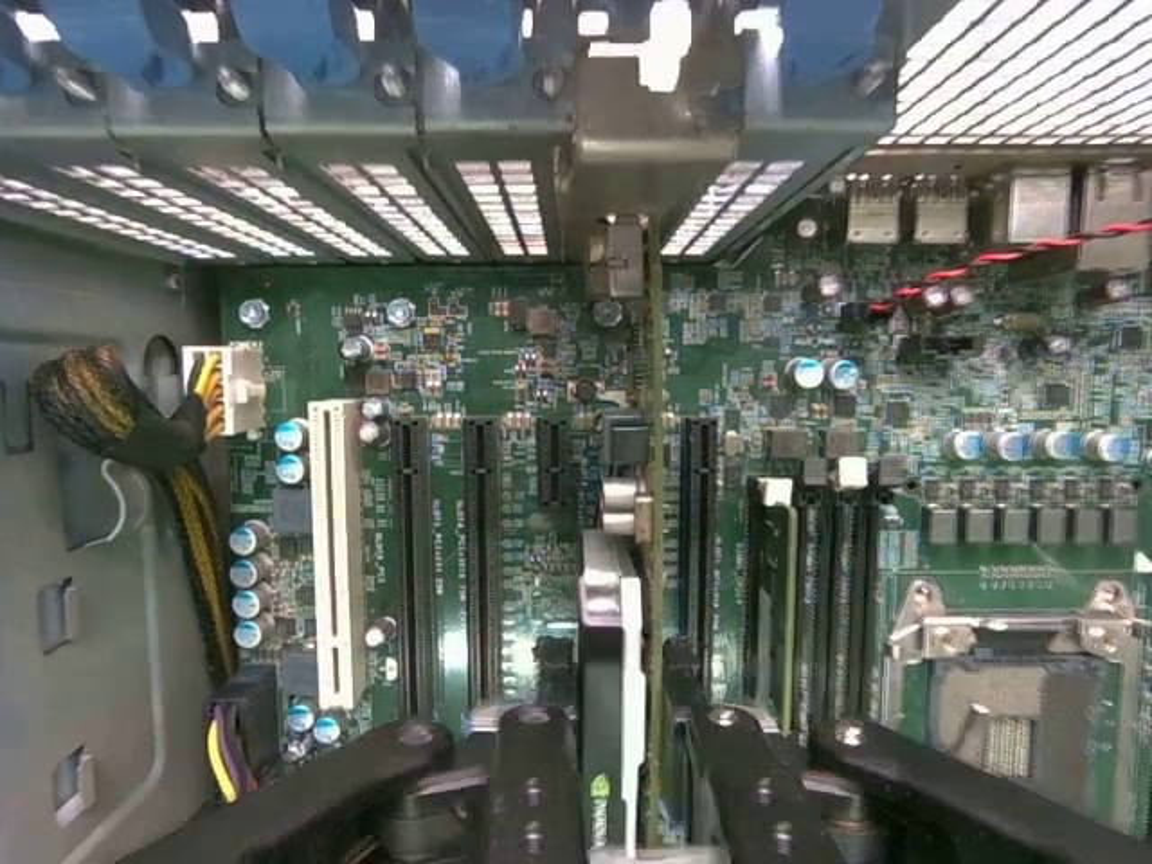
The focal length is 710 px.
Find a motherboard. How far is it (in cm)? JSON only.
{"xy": [902, 503], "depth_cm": 20.5}
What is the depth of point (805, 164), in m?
0.11
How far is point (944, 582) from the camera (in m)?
0.21
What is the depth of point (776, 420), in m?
0.20
